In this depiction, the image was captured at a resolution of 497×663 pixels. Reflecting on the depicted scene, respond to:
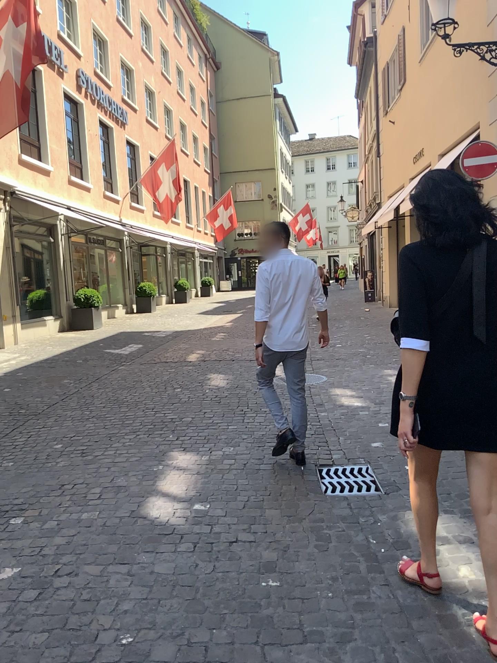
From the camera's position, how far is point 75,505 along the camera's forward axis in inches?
133

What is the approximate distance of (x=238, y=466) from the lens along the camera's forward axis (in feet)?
13.1

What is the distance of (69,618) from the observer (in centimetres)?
223

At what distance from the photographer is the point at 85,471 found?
3971 mm

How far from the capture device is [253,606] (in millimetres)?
2260

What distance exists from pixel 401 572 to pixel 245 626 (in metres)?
0.79

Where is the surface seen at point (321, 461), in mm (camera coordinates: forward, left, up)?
(4086, -529, -972)

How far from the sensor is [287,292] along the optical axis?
12.5 ft

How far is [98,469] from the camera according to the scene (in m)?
4.01

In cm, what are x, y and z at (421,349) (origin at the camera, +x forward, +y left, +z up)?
(193, -60, -7)

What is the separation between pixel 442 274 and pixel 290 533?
5.52ft

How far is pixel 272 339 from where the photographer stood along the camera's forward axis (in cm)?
384

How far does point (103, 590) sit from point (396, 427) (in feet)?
4.76

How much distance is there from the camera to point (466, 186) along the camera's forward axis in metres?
1.95

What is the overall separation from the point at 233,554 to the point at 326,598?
55 centimetres

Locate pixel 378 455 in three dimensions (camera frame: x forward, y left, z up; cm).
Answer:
(418, -97, -95)

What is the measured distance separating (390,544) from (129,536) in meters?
1.35

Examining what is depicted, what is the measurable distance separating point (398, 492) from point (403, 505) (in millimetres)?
217
